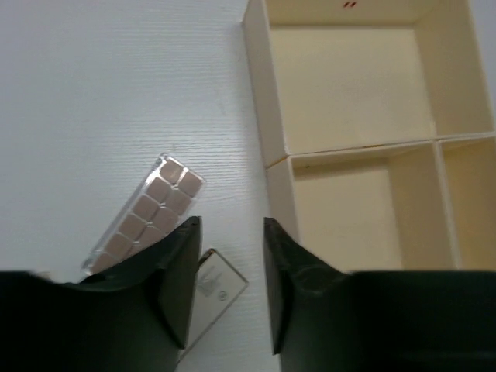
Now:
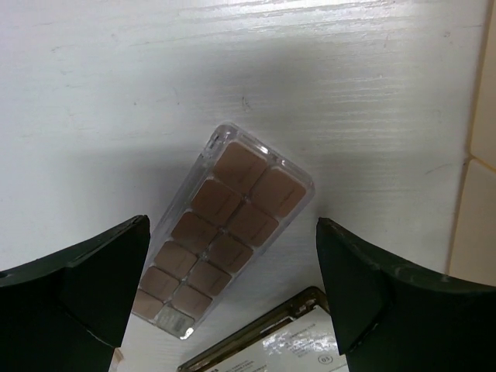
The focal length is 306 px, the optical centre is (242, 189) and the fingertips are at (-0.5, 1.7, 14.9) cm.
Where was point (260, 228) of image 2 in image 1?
[181, 202]
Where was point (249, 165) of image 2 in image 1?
[176, 169]
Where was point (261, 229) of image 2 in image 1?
[182, 203]
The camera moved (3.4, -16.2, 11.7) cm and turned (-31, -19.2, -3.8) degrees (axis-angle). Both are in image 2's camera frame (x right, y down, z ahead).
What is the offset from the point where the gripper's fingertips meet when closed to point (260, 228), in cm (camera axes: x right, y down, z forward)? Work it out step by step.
In image 1: (181, 202)
Lens distortion: small
With the camera's turn undone = (181, 202) rotated by (31, 19.2, 3.8) degrees = (291, 20)
Shift in y = 20 - 228 = -208 px
Pixels from centre = 20 - 189 = -169 px
Depth = (focal length × move down - pixels from centre × move ahead) / shift = (306 × (-16.2) - (-169) × 11.7) / (-208) = (-4957.2 - (-1977.3)) / (-208) = -2979.9 / (-208) = 14.3 cm
Right of the camera = (x - centre x) × depth / focal length = (260 - 242) × 14.3 / 306 = 0.8 cm
Down from the camera = (y - centre y) × depth / focal length = (228 - 189) × 14.3 / 306 = 1.8 cm
Offset = (right, down, depth) - fingertips = (0.8, 1.8, 14.3) - (-0.5, 1.7, 14.9) = (1.3, 0.1, -0.6) cm
Would closing now pinch that exact spot? yes
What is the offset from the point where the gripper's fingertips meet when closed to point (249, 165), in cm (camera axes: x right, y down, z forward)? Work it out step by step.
In image 1: (176, 169)
Lens distortion: small
With the camera's turn undone = (176, 169) rotated by (31, 19.2, 3.8) degrees = (288, -25)
Shift in y = -25 - 165 = -190 px
Pixels from centre = -25 - 189 = -214 px
Depth = (focal length × move down - pixels from centre × move ahead) / shift = (306 × (-16.2) - (-214) × 11.7) / (-190) = (-4957.2 - (-2503.8)) / (-190) = -2453.4 / (-190) = 12.9 cm
Right of the camera = (x - centre x) × depth / focal length = (249 - 242) × 12.9 / 306 = 0.3 cm
Down from the camera = (y - centre y) × depth / focal length = (165 - 189) × 12.9 / 306 = -1.0 cm
Offset = (right, down, depth) - fingertips = (0.3, -1.0, 12.9) - (-0.5, 1.7, 14.9) = (0.8, -2.7, -2.0) cm
Would closing now pinch that exact spot? no
